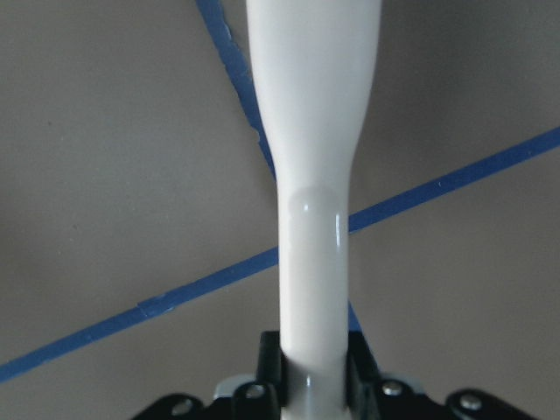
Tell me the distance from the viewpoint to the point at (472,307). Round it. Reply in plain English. The depth of the point at (472,307) is 23 centimeters.
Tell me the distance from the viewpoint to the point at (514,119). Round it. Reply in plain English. The depth of the point at (514,119) is 20 centimeters.
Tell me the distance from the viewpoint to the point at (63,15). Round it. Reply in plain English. The depth of the point at (63,15) is 17 centimeters.
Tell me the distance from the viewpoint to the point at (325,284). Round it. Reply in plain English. The depth of the point at (325,284) is 13 centimeters.
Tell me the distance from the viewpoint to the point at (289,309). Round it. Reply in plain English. The depth of the point at (289,309) is 13 centimeters.
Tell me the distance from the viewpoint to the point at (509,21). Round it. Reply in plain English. The depth of the point at (509,21) is 18 centimeters.
